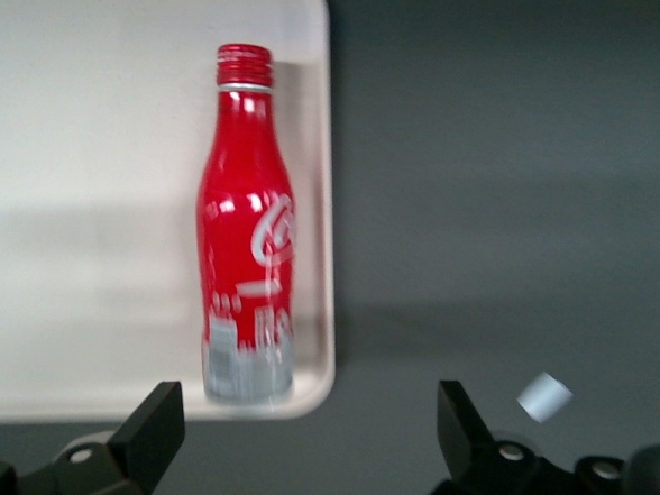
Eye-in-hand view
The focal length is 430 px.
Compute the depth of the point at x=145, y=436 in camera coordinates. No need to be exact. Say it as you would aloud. Eleven centimetres
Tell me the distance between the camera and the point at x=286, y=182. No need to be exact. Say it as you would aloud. Twenty-three centimetres
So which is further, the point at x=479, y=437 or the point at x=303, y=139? The point at x=303, y=139
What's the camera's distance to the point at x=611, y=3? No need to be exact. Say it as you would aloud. Twenty-four centimetres
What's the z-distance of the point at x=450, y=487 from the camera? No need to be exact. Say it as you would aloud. Eight centimetres
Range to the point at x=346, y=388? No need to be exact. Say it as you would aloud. Twenty-nine centimetres
